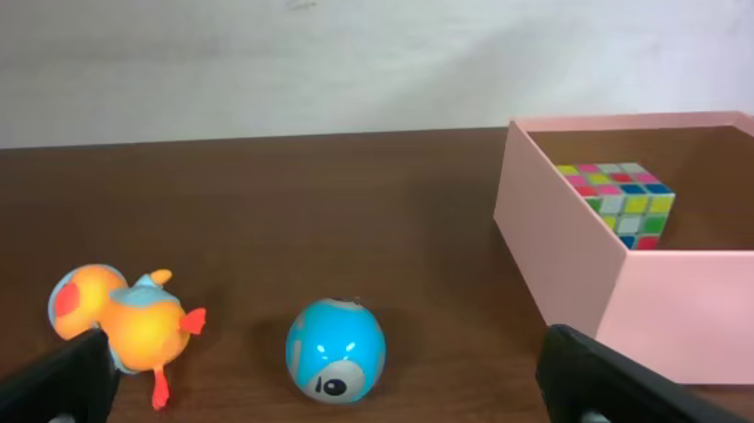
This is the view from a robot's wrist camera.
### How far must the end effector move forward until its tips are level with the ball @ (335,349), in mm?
109 mm.

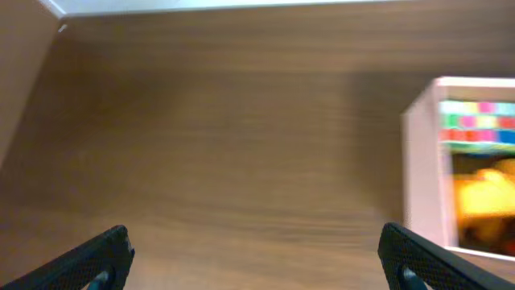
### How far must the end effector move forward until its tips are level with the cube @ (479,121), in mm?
227 mm.

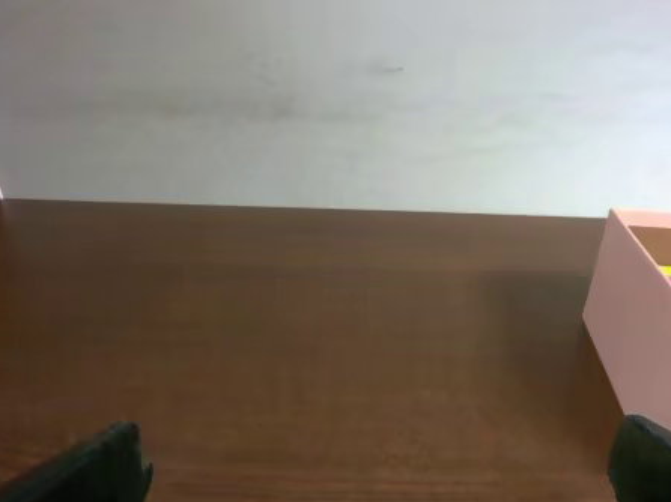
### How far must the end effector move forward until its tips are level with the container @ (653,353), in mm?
171 mm.

